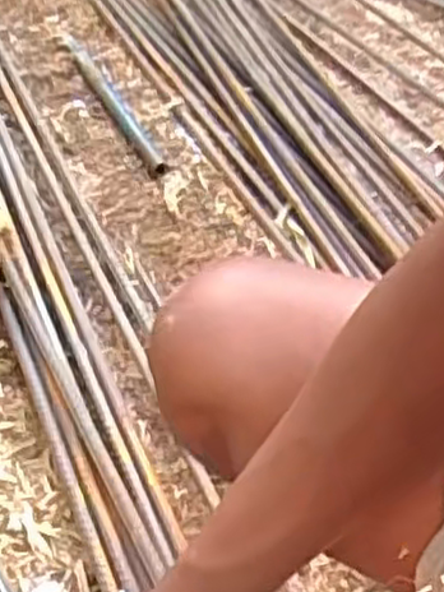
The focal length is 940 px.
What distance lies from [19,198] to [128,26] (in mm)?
579

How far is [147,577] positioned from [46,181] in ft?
2.120

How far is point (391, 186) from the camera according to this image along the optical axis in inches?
50.26

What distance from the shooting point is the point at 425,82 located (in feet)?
4.968

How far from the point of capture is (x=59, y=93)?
4.755ft

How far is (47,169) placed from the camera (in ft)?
4.106

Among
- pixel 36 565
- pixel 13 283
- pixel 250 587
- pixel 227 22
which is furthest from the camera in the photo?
pixel 227 22

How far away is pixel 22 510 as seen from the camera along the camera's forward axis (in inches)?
32.18

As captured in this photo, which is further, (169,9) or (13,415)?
(169,9)

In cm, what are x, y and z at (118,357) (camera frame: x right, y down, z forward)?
(-10.8, 6.5, 96.9)

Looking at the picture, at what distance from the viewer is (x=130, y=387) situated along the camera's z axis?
0.939 metres

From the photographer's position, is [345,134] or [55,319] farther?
[345,134]

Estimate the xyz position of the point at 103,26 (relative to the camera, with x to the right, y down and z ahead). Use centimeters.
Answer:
(-20.3, -46.1, 164.2)

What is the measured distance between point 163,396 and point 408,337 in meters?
0.190

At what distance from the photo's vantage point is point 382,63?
61.31 inches

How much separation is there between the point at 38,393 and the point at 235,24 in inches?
35.82

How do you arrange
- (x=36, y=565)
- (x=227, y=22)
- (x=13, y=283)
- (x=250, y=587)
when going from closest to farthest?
(x=250, y=587) → (x=36, y=565) → (x=13, y=283) → (x=227, y=22)

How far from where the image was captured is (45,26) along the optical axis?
1.650 m

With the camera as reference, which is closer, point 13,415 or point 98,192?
point 13,415

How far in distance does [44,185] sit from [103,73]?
0.366 meters

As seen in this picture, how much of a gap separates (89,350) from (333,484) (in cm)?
57.9

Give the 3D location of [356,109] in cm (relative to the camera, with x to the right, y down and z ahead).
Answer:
(20.2, -27.9, 143.0)

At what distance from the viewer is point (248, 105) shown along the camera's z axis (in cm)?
139.7
